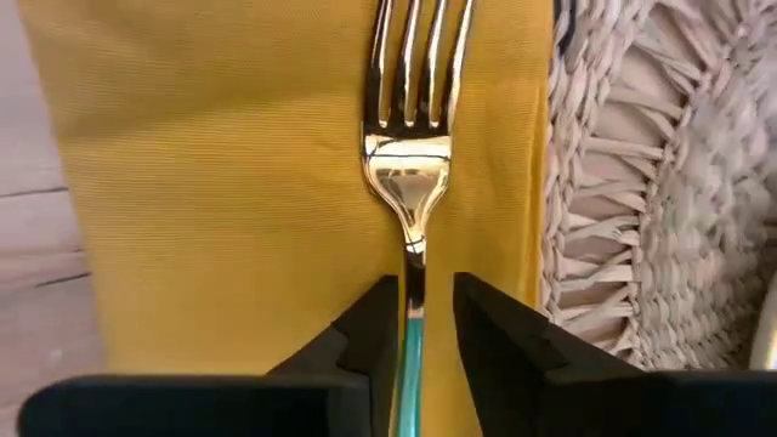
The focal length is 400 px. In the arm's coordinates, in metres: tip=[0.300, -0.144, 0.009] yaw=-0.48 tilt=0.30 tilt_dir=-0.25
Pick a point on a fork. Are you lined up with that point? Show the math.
Fork: pixel (412, 121)
Spot straight below the gripper: (425, 287)
Error right in the picture ≈ -0.003 m
Error up in the picture ≈ 0.046 m
Picture right, in the arm's axes = (cos(yaw), sin(yaw)) = (cos(-0.48), sin(-0.48)) = (0.887, -0.462)
Picture up, in the arm's axes = (-sin(yaw), cos(yaw)) = (0.462, 0.887)
Move = error right × picture right + error up × picture up = -0.003 × (0.887, -0.462) + 0.046 × (0.462, 0.887) = (0.019, 0.042) m
Goal = tip + move = (0.300, -0.144) + (0.019, 0.042) = (0.319, -0.102) m
Length of the move = √(0.019² + 0.042²) = 0.046 m
Lined up (within 0.02 m)? 0.046 ≥ 0.02, so no
